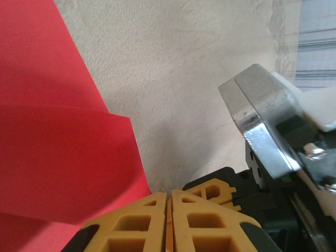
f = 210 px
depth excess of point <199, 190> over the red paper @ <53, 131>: 6.0 centimetres
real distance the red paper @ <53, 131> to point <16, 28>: 3.7 centimetres
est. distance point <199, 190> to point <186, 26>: 11.3 centimetres
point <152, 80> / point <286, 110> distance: 7.6 centimetres
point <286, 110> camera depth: 7.2 centimetres
